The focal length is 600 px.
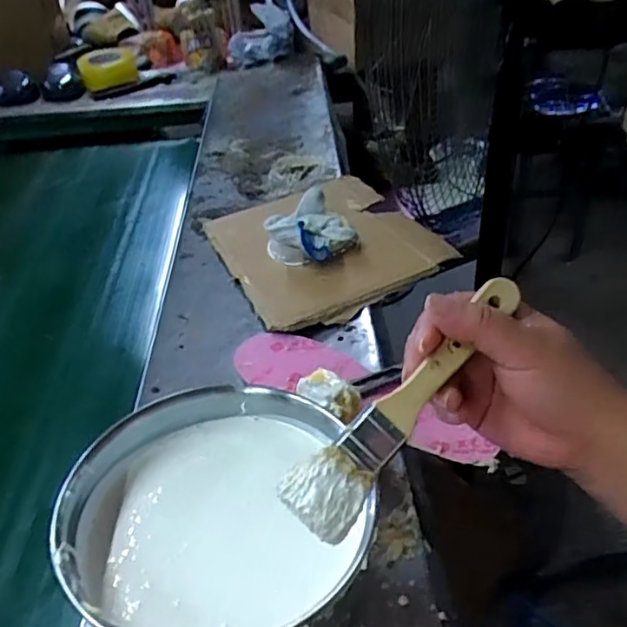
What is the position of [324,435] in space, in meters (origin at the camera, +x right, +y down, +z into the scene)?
(0.007, 0.080, 0.391)

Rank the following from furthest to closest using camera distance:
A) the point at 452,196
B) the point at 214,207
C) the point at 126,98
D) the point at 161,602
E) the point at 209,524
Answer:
the point at 452,196, the point at 126,98, the point at 214,207, the point at 209,524, the point at 161,602

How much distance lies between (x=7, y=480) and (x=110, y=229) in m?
0.47

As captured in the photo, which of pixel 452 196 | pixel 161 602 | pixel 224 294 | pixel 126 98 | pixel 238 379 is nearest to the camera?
pixel 161 602

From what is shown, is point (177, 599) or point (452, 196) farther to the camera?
point (452, 196)

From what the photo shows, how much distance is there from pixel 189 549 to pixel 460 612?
0.91 m

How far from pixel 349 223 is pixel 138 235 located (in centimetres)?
38.8

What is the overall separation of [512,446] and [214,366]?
1.137 ft

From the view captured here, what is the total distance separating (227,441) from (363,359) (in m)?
0.21

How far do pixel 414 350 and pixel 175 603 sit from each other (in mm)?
186

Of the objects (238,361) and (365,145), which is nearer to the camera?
(238,361)

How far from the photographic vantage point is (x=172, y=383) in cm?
57.6

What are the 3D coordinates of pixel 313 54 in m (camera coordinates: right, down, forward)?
(0.001, -0.676, 1.559)

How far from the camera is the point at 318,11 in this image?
202.8 centimetres

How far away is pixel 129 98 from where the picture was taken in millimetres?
1430

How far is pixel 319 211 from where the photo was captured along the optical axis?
75.9cm

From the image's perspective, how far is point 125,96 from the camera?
1431mm

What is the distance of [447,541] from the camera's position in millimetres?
1148

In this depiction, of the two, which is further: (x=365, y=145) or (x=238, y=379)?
(x=365, y=145)

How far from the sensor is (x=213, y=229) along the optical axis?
812 mm

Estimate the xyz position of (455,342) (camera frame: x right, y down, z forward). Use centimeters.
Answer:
(7.1, 1.5, 30.0)

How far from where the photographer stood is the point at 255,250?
740mm

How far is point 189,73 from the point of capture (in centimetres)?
158.6
